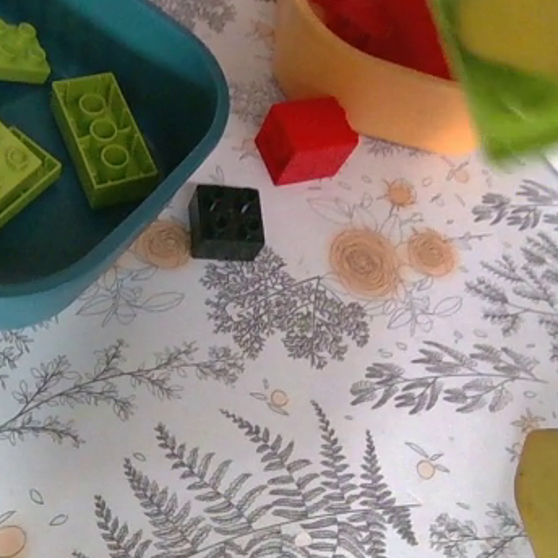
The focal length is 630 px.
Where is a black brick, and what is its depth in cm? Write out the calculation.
Location: (226, 221)
Edge pixels: (188, 223), (261, 223)
Size in the image = 261 - 188 = 73 px
Actual size ≈ 3.5 cm
Depth = focal length · actual size / size in the image = 630 · 3.5 / 73 = 30.2 cm
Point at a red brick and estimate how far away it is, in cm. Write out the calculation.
Location: (305, 140)
Edge pixels: (257, 148), (355, 131)
Size in the image = √((355 - 257)² + (148 - 131)²) = 99 px
Actual size ≈ 5.2 cm
Depth = focal length · actual size / size in the image = 630 · 5.2 / 99 = 33.1 cm
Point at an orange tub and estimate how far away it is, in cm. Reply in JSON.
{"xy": [378, 91], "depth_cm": 32.6}
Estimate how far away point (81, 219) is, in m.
0.301
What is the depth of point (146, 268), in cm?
30.0
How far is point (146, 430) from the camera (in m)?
0.264
